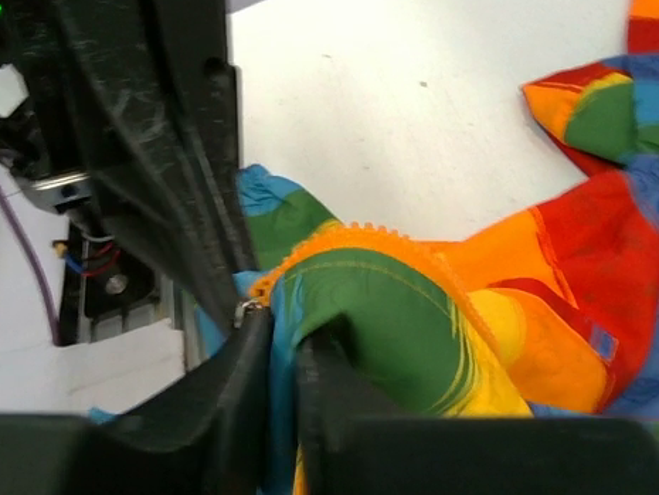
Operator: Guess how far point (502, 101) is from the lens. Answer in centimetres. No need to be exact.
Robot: Around 47cm.
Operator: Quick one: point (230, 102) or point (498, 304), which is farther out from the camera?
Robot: Probably point (498, 304).
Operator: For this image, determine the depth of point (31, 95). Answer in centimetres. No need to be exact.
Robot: 17cm or so.
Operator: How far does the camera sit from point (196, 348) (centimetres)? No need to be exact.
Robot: It's 42cm away.
